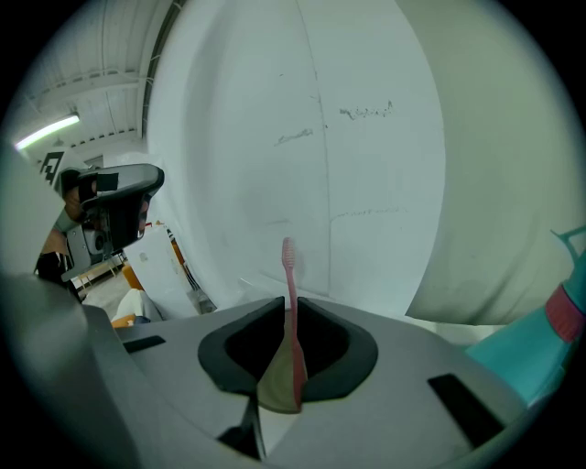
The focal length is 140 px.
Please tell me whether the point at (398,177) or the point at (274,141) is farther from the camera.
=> The point at (274,141)
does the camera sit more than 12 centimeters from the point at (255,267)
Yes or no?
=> Yes
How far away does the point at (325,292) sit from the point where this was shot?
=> 17.6 centimeters
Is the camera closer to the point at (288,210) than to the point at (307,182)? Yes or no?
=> No
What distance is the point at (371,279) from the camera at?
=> 13.0 centimeters
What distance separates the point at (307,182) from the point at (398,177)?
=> 8.4 centimeters
